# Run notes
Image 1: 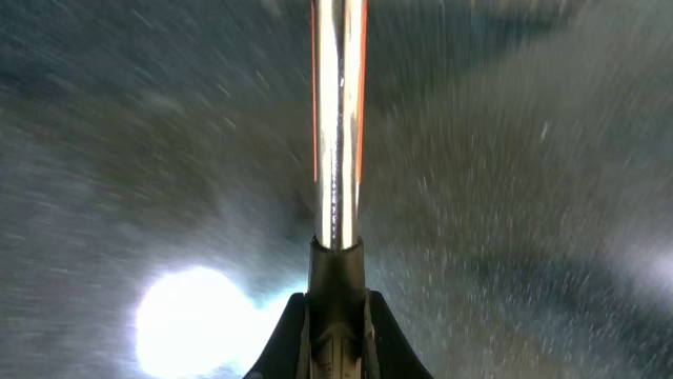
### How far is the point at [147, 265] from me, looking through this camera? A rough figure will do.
23 centimeters

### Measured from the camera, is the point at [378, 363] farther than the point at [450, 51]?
no

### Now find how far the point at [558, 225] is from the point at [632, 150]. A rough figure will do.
8 centimeters

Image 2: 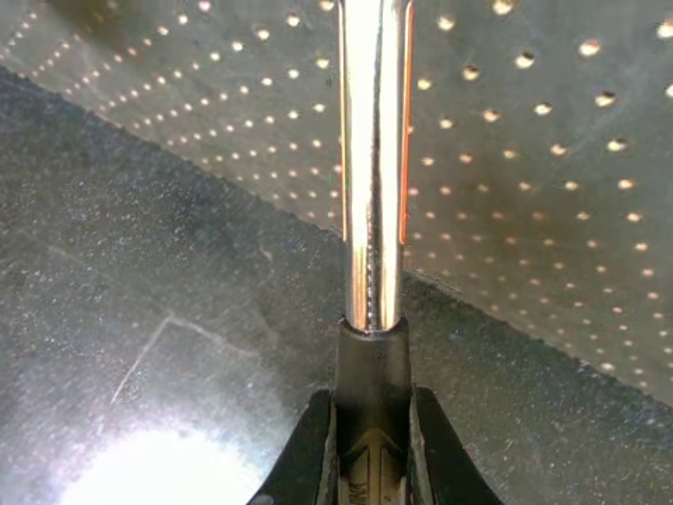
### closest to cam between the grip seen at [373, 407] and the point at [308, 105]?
the grip seen at [373, 407]

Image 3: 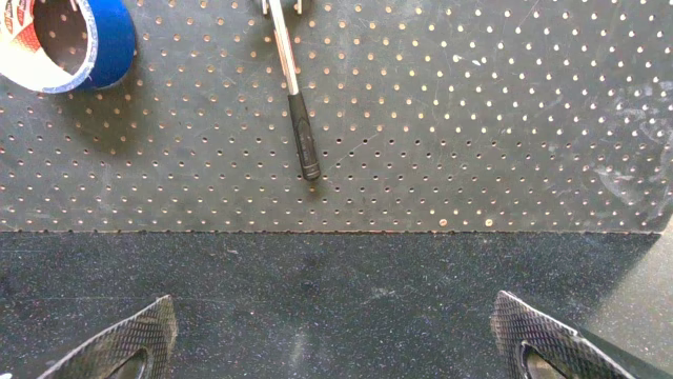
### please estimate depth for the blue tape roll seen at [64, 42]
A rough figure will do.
29 centimeters

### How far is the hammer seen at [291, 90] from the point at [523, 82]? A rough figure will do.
21 centimeters

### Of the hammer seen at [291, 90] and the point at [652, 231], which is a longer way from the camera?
the point at [652, 231]

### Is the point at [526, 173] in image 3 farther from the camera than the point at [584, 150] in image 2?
yes

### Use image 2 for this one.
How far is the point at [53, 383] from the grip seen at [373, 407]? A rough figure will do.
26 centimeters

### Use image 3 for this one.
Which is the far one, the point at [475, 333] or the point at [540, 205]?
the point at [540, 205]

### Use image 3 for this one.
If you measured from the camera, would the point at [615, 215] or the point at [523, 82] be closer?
the point at [523, 82]

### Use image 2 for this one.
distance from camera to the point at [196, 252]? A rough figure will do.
30 centimeters

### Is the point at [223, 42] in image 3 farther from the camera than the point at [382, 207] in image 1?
yes

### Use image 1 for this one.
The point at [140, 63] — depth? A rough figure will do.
23 centimeters

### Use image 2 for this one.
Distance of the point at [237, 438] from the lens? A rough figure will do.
27 centimeters

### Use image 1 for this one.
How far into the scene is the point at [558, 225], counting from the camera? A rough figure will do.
26 centimeters

